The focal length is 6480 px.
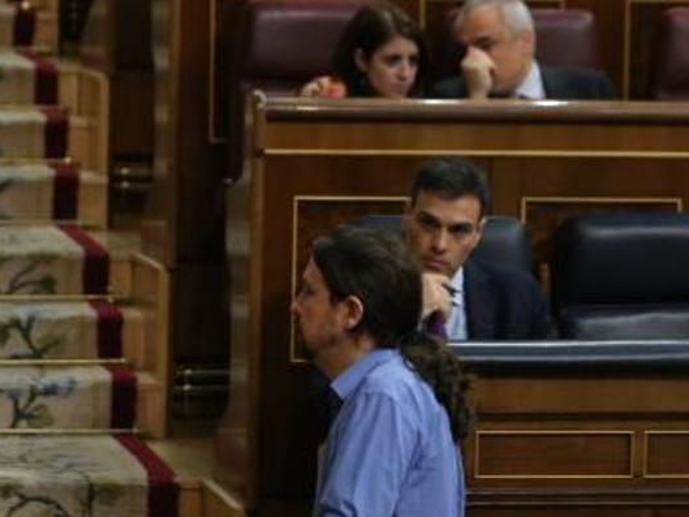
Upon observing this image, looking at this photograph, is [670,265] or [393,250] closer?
[393,250]

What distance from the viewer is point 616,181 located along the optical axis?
25.2 feet

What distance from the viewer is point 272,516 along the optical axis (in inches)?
279

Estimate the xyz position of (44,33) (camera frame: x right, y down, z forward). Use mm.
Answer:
(-478, -359, 10330)

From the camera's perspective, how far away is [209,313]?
8.45m

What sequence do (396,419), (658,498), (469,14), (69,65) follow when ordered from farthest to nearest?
(69,65) → (469,14) → (658,498) → (396,419)

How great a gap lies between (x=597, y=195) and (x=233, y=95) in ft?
2.93

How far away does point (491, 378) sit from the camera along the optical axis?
6481mm

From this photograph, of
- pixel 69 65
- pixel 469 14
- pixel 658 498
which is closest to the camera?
pixel 658 498

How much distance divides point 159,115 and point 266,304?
157 centimetres

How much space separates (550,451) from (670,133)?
1229mm

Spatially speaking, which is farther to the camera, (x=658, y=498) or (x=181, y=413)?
(x=181, y=413)

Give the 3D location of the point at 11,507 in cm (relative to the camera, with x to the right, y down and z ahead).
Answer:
(-40, 30, 785)

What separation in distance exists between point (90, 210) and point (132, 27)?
300 millimetres

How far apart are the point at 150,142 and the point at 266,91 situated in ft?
4.54

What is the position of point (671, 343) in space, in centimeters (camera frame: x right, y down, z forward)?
(33, 9, 653)

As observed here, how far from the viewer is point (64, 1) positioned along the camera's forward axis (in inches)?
413

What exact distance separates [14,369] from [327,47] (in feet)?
2.07

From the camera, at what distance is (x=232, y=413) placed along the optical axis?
750cm

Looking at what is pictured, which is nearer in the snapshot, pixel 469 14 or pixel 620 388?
pixel 620 388

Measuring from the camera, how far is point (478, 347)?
647 centimetres

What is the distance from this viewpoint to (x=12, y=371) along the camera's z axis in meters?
8.58

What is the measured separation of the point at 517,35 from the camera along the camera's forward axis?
8.19 meters
